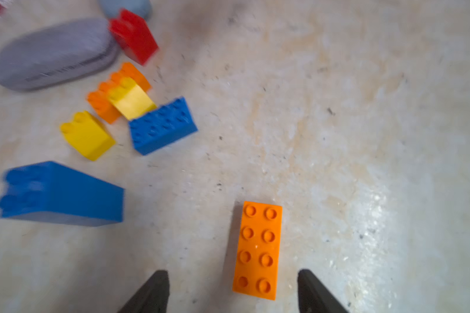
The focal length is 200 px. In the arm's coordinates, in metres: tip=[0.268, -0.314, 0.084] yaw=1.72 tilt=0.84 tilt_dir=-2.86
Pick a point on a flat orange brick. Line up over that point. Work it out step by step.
Flat orange brick: at (257, 250)
Where the gripper would land: (241, 268)
Gap right in the picture ≈ 0.012 m
Gap up in the picture ≈ 0.011 m
Picture right, in the arm's axes = (cos(yaw), sin(yaw)) = (cos(1.72), sin(1.72)) = (-0.149, 0.989)
Picture up, in the arm's axes = (-sin(yaw), cos(yaw)) = (-0.989, -0.149)
Move = gap right × picture right + gap up × picture up = 0.012 × (-0.149, 0.989) + 0.011 × (-0.989, -0.149) = (-0.013, 0.010) m
New position = tip + move = (0.268, -0.314) + (-0.013, 0.010) = (0.255, -0.304) m
Distance to move = √((-0.013)² + 0.010²) = 0.016 m
Lined up before moving (within 0.02 m)? 0.016 < 0.02, so yes
